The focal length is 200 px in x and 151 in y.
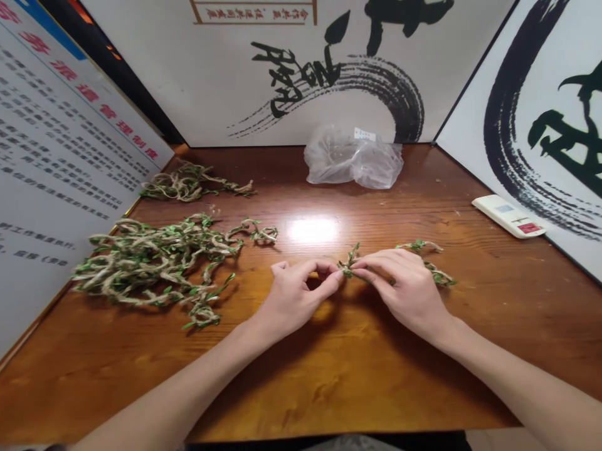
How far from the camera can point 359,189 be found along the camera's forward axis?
41.7 cm

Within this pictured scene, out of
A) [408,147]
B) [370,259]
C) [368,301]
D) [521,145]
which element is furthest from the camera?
[408,147]

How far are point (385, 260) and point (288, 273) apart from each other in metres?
0.112

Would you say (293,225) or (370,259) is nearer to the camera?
(370,259)

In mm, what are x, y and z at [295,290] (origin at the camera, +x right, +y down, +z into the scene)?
(-5, 92, 212)

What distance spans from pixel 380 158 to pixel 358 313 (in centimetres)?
37.6

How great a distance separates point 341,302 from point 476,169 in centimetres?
49.3

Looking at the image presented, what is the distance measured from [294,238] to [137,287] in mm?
239

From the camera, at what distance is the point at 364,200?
38.9cm

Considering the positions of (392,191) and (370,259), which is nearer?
(370,259)

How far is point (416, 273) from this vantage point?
0.189 metres

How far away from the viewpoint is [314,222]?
358 mm

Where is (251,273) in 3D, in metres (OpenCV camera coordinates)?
(-0.072, 0.095, 0.309)

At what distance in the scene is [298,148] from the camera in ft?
1.779

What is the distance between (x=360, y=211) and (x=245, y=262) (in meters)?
0.235

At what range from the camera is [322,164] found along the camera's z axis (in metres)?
0.443

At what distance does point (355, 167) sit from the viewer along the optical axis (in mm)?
376

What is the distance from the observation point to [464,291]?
0.833 feet

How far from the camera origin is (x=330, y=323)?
25.6 centimetres

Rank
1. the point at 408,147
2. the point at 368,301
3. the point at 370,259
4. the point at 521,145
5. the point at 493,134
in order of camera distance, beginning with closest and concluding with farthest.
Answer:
1. the point at 370,259
2. the point at 368,301
3. the point at 521,145
4. the point at 493,134
5. the point at 408,147

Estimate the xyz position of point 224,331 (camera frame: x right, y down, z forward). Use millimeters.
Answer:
(-93, 175, 261)

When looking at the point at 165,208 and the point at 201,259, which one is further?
the point at 165,208

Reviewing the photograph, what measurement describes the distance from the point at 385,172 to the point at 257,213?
0.287 metres
